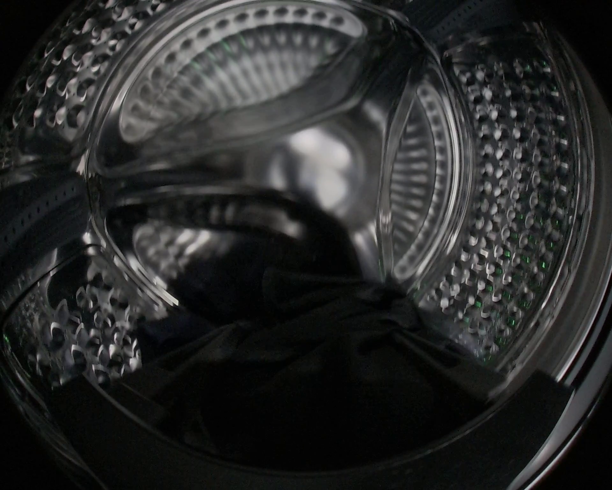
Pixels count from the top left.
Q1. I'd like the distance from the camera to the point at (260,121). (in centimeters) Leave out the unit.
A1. 11.3

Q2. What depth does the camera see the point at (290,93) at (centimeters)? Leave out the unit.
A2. 10.0

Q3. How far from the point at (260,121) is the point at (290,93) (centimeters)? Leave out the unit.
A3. 3.3

